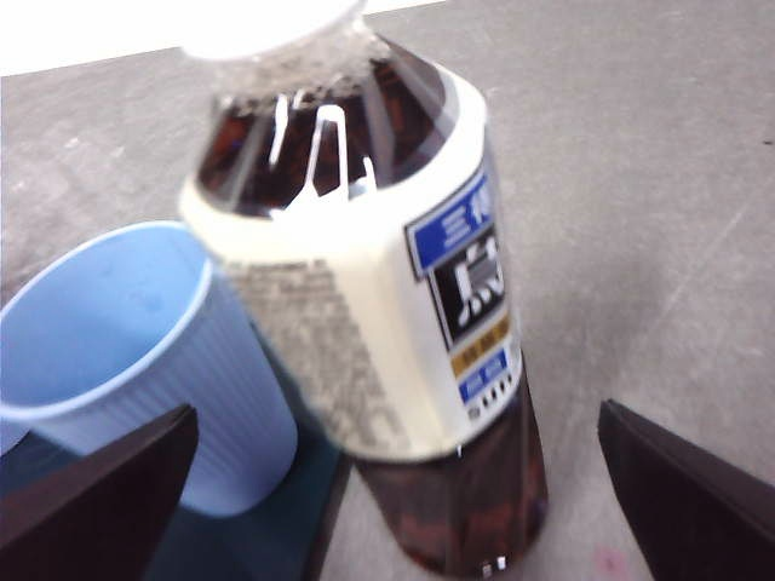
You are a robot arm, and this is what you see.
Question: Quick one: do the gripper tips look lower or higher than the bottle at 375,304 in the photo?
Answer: Lower.

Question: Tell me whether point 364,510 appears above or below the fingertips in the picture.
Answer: Below.

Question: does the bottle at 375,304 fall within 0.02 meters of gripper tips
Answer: No.

